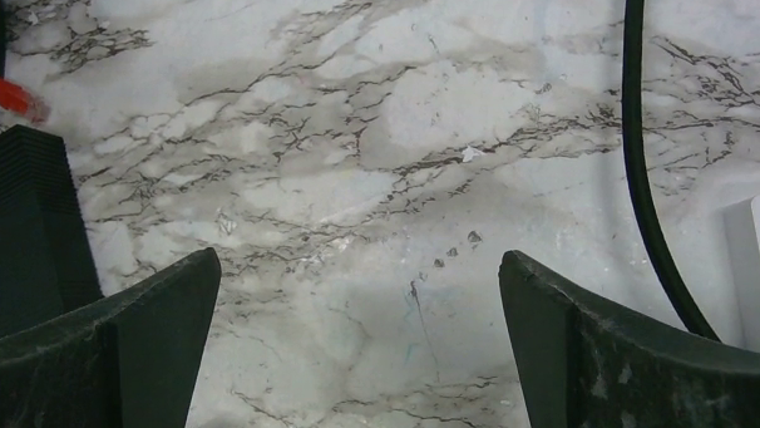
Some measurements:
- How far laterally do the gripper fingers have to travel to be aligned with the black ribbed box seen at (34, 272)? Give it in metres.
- left by 0.159 m
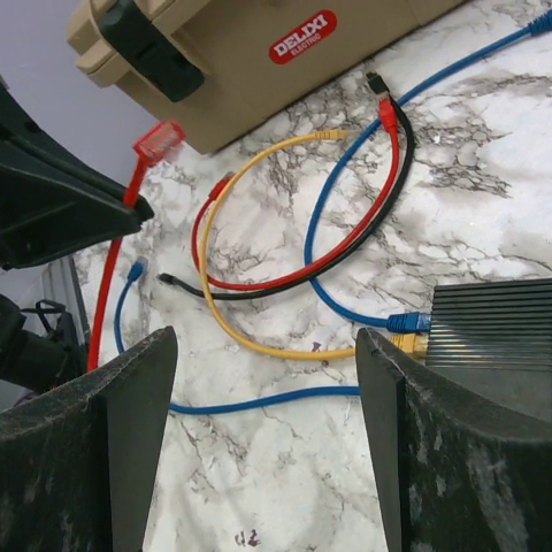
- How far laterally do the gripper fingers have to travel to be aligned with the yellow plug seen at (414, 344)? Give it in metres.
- right by 0.087 m
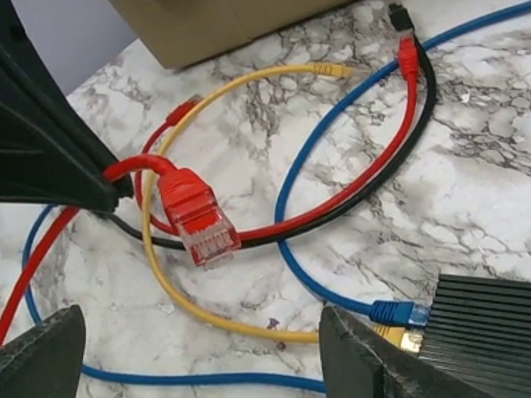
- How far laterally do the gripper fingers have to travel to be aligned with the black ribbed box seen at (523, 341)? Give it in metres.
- right by 0.132 m
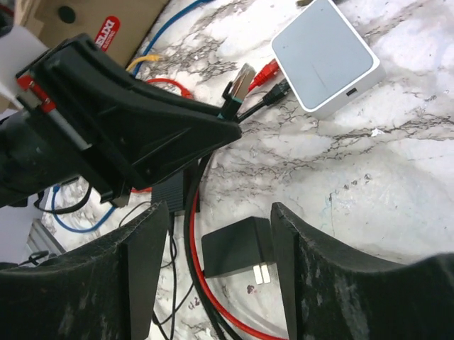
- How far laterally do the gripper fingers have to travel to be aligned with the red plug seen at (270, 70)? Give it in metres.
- right by 0.051 m
